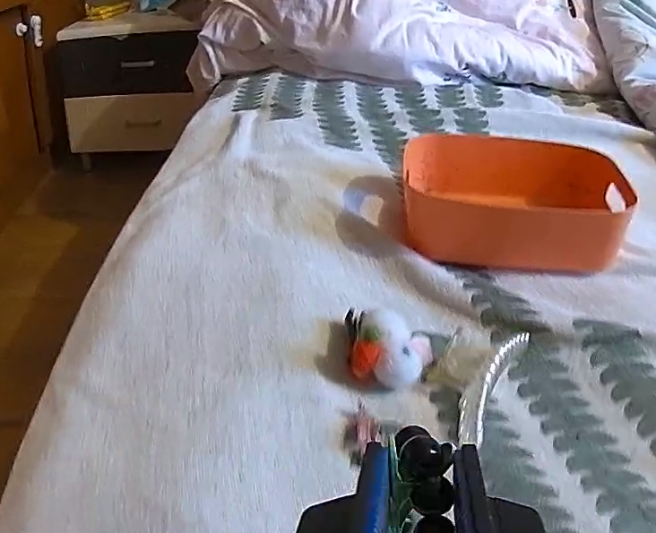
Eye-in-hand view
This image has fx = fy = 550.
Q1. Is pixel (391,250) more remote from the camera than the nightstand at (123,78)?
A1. Nope

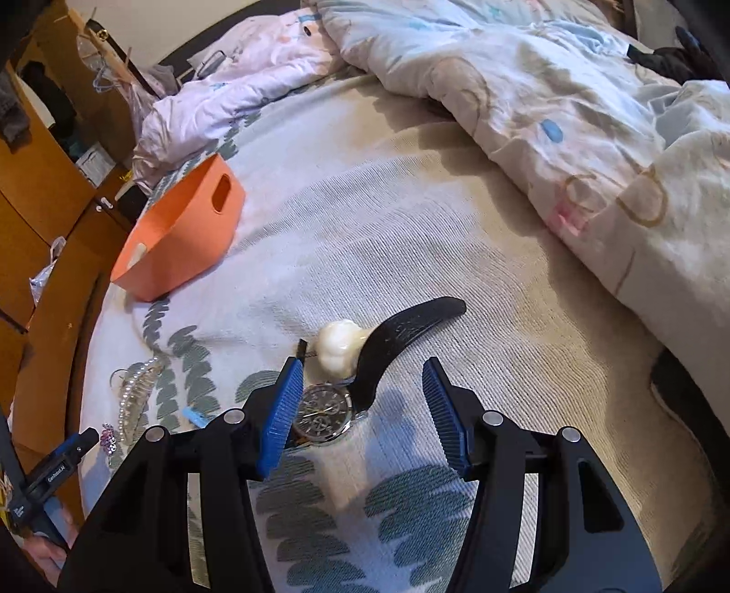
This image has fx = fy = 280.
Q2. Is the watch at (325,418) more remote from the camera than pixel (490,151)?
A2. Nope

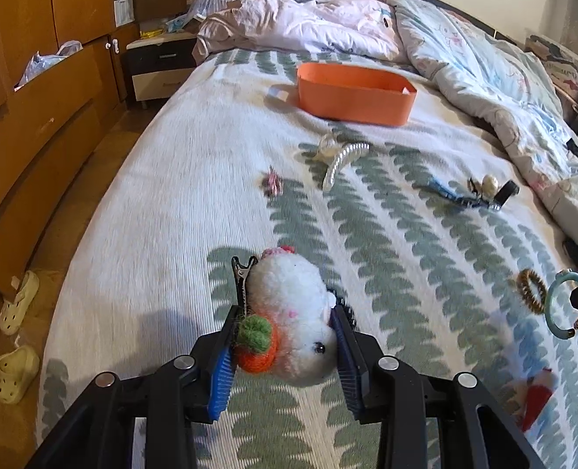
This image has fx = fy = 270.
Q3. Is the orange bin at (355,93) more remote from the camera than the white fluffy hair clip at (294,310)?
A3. Yep

